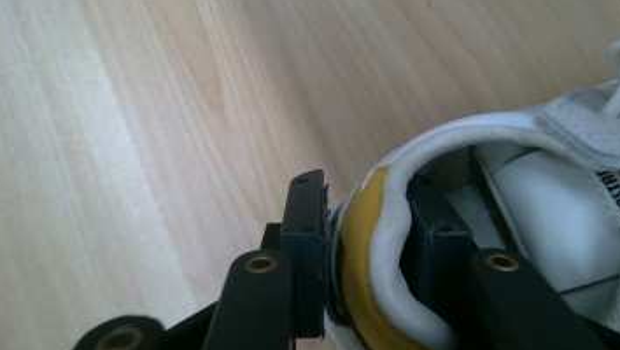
Point (487, 300) is how far from the camera?
61 millimetres.
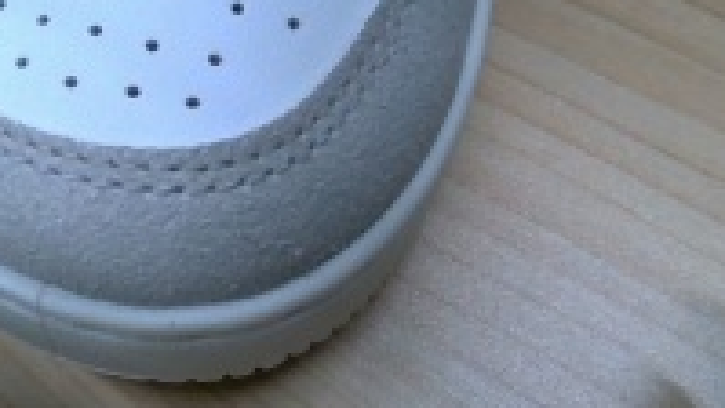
Point (420, 369) is how far from the camera?
109 millimetres.
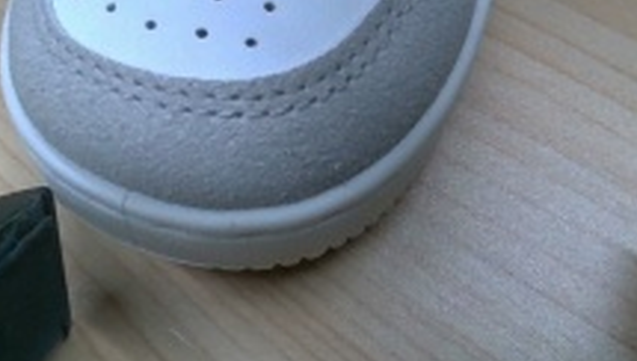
Point (285, 146) is how far from the camera?
83 millimetres.
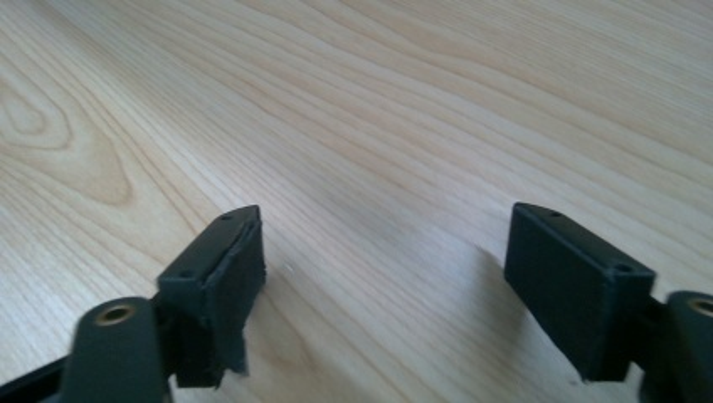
Point (604, 205) is how far from the camera?
125 millimetres.
